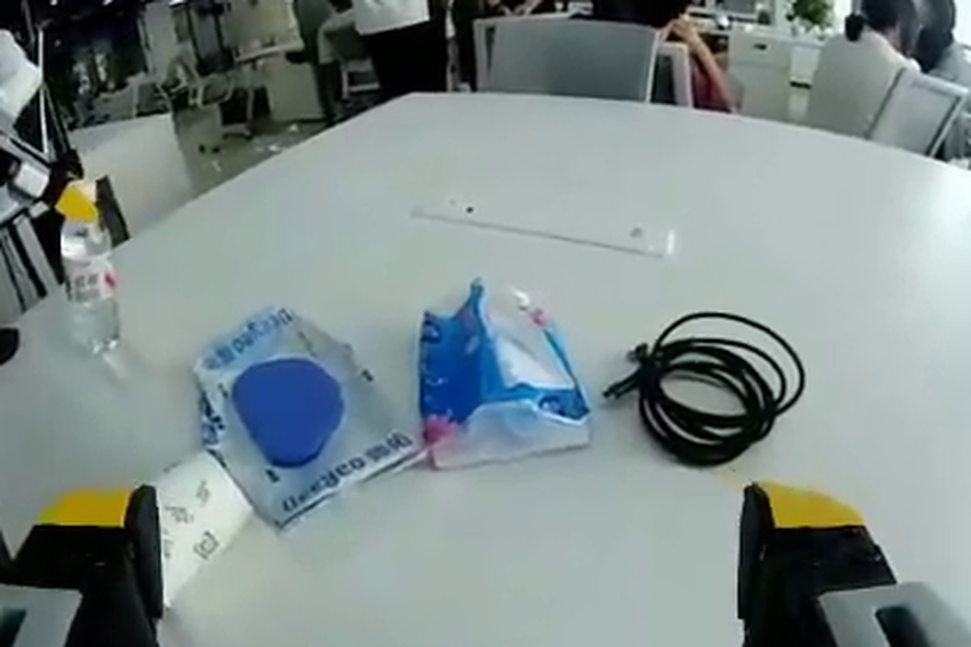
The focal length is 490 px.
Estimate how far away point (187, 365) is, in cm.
42.0
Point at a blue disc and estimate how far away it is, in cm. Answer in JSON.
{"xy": [292, 409], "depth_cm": 35.3}
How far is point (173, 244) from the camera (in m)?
0.67
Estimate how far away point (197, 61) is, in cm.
494.5
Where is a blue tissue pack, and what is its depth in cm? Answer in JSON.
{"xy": [498, 377], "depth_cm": 29.5}
